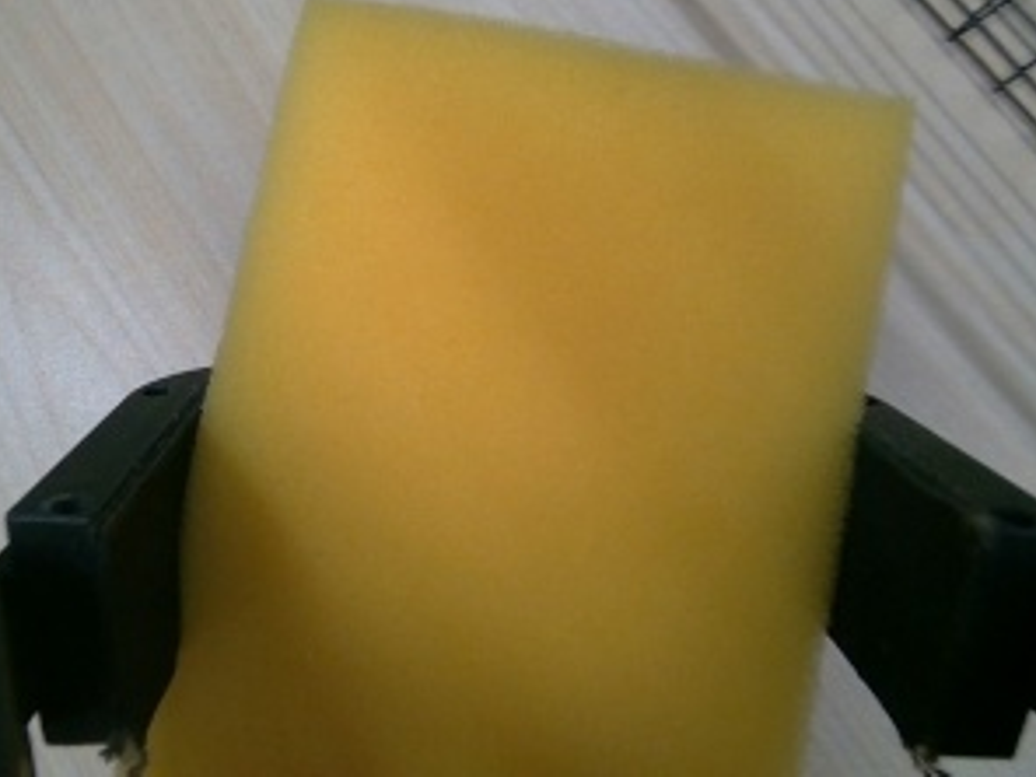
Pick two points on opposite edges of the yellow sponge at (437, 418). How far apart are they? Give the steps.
Real size ≈ 6.8 cm
Endpoints: (212, 380), (843, 488)
Size in the image = √((843 - 212)² + (488 - 380)²) = 640 px
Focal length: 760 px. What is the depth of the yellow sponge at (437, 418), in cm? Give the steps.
Depth = focal length × real size / size in the image = 760 × 6.8 / 640 = 8.1 cm
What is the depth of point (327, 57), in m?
0.082
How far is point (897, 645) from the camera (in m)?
0.073
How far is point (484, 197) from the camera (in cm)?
7.9
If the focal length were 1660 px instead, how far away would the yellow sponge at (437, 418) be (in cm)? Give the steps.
Depth = focal length × real size / size in the image = 1660 × 6.8 / 640 = 17.6 cm
